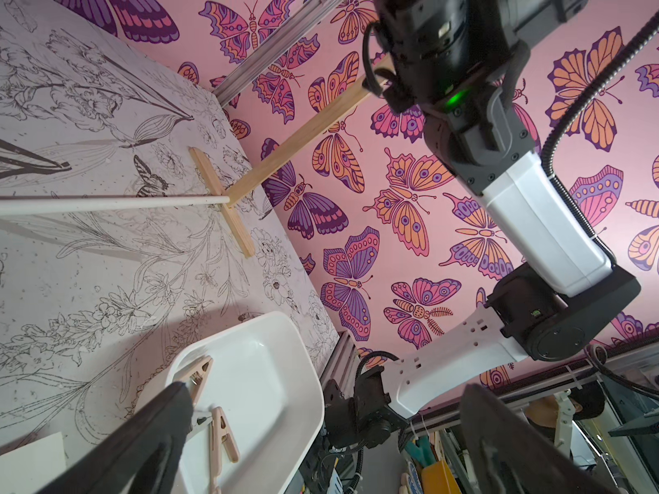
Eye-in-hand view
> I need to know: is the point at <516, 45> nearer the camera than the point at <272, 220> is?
Yes
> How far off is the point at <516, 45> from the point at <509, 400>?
Measured point to point, the point at <509, 400> and the point at <516, 45> are 720 mm apart.
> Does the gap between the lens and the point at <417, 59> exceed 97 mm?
Yes
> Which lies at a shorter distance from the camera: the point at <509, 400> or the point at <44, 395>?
Comparing how far the point at <509, 400> and the point at <44, 395> are from the camera, the nearer is the point at <44, 395>.
